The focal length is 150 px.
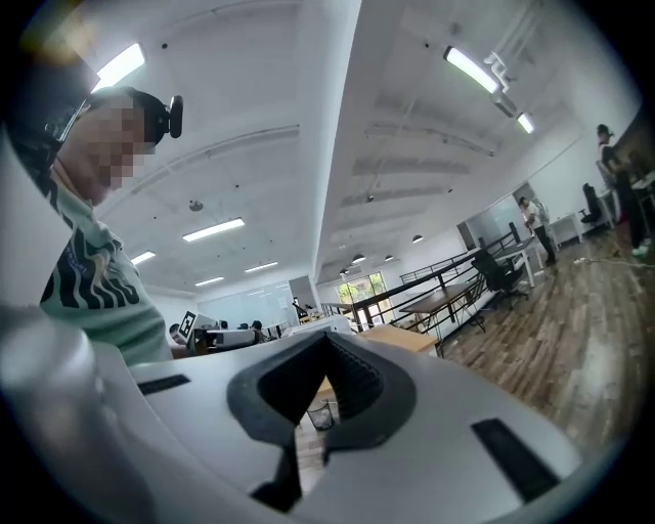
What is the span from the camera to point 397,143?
2605 millimetres

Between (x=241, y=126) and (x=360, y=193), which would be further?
(x=360, y=193)

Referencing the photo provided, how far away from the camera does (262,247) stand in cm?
541.1

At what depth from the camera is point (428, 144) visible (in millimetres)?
2705

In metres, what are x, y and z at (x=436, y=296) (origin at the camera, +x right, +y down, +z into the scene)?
(1.415, 0.477, 1.790)

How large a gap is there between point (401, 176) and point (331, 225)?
3.320m

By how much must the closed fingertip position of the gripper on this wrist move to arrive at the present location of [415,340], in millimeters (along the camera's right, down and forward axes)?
(551, 457, 744)

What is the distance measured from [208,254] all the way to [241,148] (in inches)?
164.61

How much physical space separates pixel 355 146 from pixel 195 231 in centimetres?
275.5

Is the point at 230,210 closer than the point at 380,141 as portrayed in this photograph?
No

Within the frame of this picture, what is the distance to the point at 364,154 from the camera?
2735 millimetres

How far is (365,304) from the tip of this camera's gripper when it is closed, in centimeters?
193.0

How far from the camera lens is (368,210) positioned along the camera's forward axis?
5.192m

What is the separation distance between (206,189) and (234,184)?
1.834 feet

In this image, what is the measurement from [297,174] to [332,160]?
2117mm

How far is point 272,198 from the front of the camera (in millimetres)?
3262

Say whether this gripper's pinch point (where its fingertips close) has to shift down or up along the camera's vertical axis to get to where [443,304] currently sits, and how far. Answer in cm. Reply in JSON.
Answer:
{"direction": "down", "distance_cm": 40.4}

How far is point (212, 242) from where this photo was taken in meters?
3.903

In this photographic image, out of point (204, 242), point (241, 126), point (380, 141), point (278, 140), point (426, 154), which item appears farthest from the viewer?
point (204, 242)

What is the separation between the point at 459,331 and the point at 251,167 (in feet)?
14.236

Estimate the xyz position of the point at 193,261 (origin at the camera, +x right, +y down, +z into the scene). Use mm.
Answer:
(-4784, 42, 4455)

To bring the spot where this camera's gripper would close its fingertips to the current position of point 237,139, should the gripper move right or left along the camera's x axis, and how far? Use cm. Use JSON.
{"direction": "left", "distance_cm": 118.9}

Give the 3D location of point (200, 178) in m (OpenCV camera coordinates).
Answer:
(-2.223, -1.406, 2.021)

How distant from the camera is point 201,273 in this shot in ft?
17.133

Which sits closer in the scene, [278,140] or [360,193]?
[278,140]

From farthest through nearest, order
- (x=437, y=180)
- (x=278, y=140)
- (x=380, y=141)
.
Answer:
(x=437, y=180) → (x=380, y=141) → (x=278, y=140)

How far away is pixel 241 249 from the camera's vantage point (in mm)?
4969
